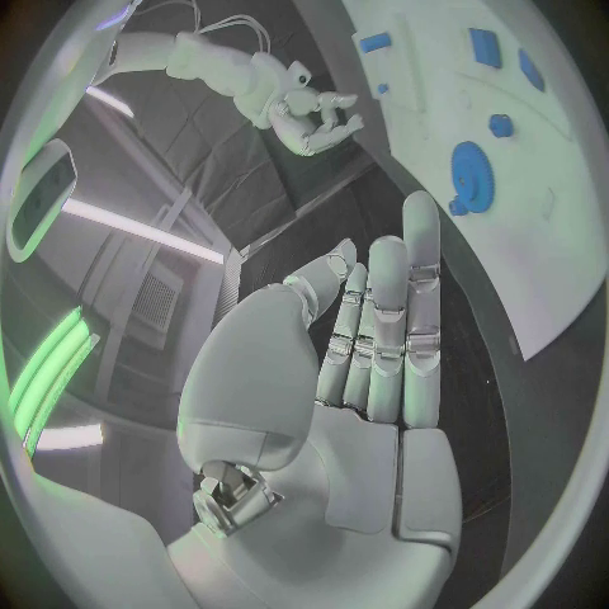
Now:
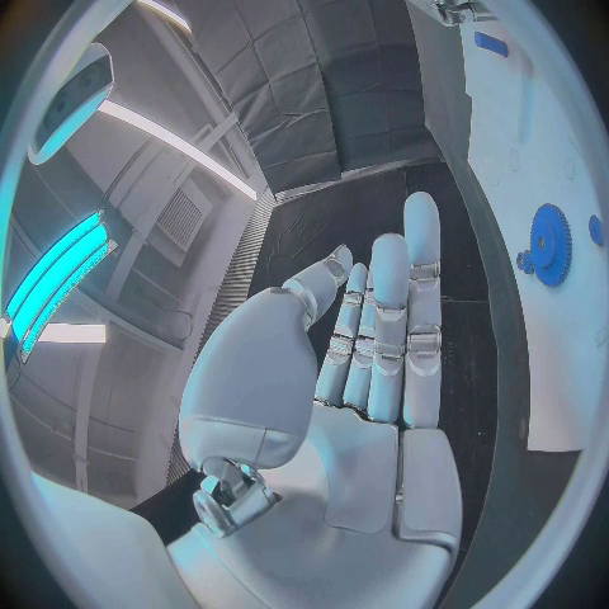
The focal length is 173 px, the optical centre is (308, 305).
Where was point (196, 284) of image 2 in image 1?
[182, 362]
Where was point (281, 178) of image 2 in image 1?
[242, 234]
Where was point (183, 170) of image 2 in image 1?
[149, 254]
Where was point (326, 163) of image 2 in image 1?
[280, 207]
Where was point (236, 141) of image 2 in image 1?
[194, 213]
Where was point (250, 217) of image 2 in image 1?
[221, 281]
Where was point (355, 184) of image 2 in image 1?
[310, 216]
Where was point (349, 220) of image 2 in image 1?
[312, 250]
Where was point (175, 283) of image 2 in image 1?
[161, 367]
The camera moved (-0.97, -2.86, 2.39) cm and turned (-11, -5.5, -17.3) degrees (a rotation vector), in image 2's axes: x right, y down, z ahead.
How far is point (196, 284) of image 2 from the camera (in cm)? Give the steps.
Same point in image 1: (182, 362)
Lens distortion: too large to triangulate
Estimated depth ~ 140.3 cm
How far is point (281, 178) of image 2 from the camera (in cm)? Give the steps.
Same point in image 1: (242, 234)
Lens distortion: too large to triangulate
Estimated depth ~ 119.3 cm
